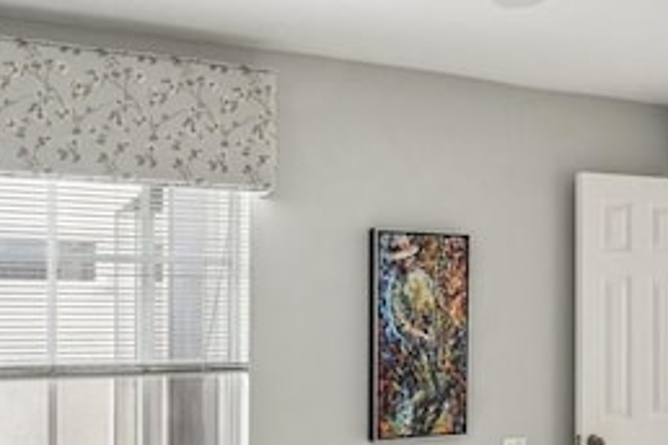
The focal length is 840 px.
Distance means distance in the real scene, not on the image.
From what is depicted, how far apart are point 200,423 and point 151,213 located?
0.80 metres

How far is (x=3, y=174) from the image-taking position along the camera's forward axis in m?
2.65

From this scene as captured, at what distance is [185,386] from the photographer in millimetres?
3075

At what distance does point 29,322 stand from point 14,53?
87 centimetres

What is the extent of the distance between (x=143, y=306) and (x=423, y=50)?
1.40m

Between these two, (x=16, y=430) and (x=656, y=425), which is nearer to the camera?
(x=16, y=430)

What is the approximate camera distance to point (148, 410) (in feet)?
9.84

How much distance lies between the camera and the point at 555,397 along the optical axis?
367 centimetres

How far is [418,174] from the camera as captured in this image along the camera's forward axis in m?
3.45

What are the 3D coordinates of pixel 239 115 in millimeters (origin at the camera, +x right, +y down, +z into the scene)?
(-341, -370, 3024)

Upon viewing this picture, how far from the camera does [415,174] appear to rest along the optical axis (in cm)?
345

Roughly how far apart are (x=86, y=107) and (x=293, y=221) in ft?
2.81

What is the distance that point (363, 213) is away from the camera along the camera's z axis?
3.31 metres

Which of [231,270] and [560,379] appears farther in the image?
[560,379]

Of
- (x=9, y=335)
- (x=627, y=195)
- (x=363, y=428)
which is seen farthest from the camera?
(x=627, y=195)

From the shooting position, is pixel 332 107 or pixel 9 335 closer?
pixel 9 335

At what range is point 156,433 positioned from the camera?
2998mm

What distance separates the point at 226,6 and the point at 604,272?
79.1 inches

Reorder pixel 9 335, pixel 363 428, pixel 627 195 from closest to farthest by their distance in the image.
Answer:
pixel 9 335 < pixel 363 428 < pixel 627 195

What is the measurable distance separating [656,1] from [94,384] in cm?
225

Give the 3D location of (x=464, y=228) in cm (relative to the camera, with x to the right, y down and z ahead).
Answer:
(53, 4, 353)

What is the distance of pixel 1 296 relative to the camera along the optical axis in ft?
8.98

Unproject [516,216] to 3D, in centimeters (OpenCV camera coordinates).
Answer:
(77, -1, 366)
